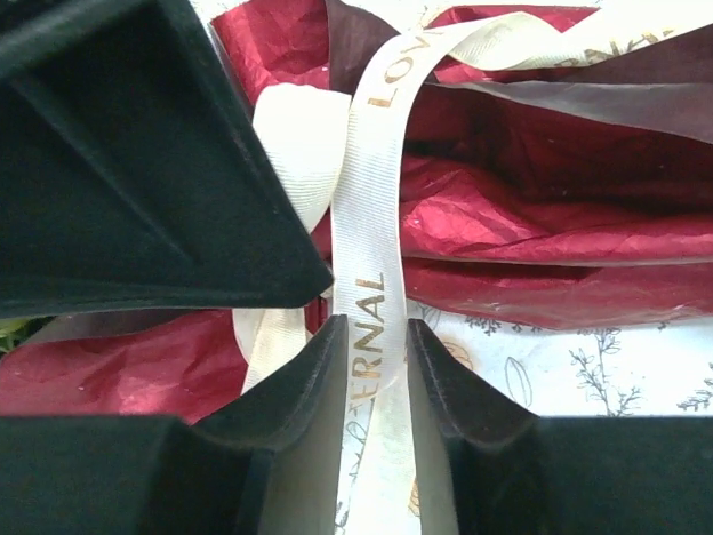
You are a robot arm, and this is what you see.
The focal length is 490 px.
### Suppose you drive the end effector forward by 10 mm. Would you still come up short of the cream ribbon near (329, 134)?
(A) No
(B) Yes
(B)

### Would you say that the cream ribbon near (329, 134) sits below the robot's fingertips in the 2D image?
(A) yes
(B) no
(B)

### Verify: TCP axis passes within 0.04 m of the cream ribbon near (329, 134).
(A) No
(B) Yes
(A)

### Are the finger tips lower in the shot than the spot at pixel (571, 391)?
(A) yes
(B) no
(B)

